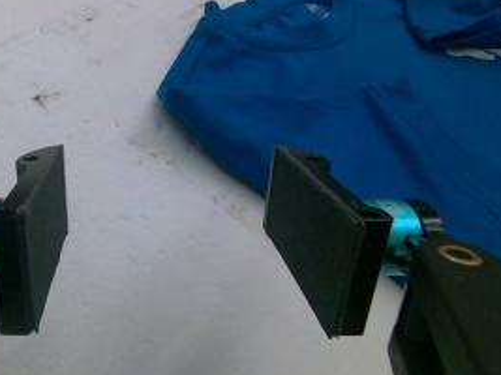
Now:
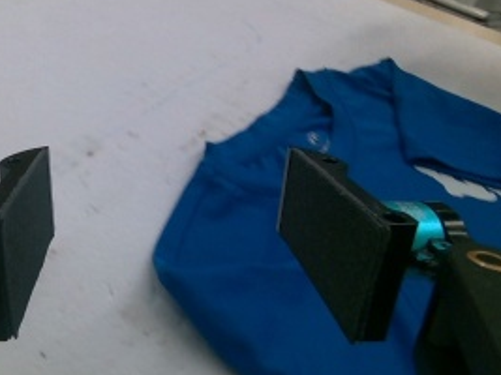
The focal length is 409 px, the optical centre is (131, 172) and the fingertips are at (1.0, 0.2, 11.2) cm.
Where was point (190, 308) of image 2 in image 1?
[198, 124]
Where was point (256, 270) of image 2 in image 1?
[261, 98]
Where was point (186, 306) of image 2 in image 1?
[194, 123]
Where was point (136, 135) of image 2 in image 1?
[134, 6]
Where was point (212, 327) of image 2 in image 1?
[220, 137]
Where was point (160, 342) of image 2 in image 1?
[168, 161]
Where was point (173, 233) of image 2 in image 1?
[176, 75]
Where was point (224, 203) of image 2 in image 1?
[226, 54]
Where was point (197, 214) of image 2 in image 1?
[200, 62]
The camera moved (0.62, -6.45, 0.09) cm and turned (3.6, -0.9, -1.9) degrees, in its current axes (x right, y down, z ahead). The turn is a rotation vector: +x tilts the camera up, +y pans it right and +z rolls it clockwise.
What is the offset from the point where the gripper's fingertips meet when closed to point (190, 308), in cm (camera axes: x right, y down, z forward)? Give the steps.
In image 1: (198, 124)
Lens distortion: small
Corrected for the turn = (198, 124) rotated by (-3.6, 0.9, 1.9) degrees = (205, 152)
Shift in y = 152 - 308 = -156 px
Pixels from centre = 152 - 172 = -20 px
Depth = (focal length · move down - pixels from centre · move ahead) / shift = (409 · (-6.45) - (-20) · 0.09) / (-156) = (-2638.05 - (-1.8)) / (-156) = -2636.25 / (-156) = 16.9 cm
Right of the camera = (x - centre x) · depth / focal length = (190 - 131) · 16.9 / 409 = 2.4 cm
Down from the camera = (y - centre y) · depth / focal length = (308 - 172) · 16.9 / 409 = 5.6 cm
From the fingertips = (right, down, depth) - fingertips = (2.4, 5.6, 16.9) - (1.0, 0.2, 11.2) = (1.4, 5.4, 5.7) cm
Between the fingers? no
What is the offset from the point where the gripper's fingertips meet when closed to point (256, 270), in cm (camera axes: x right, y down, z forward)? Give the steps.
In image 1: (261, 98)
Lens distortion: small
Corrected for the turn = (261, 98) rotated by (-3.6, 0.9, 1.9) degrees = (269, 128)
Shift in y = 128 - 270 = -142 px
Pixels from centre = 128 - 172 = -44 px
Depth = (focal length · move down - pixels from centre · move ahead) / shift = (409 · (-6.45) - (-44) · 0.09) / (-142) = (-2638.05 - (-3.96)) / (-142) = -2634.09 / (-142) = 18.5 cm
Right of the camera = (x - centre x) · depth / focal length = (256 - 131) · 18.5 / 409 = 5.7 cm
Down from the camera = (y - centre y) · depth / focal length = (270 - 172) · 18.5 / 409 = 4.4 cm
From the fingertips = (right, down, depth) - fingertips = (5.7, 4.4, 18.5) - (1.0, 0.2, 11.2) = (4.7, 4.2, 7.3) cm
Between the fingers? no
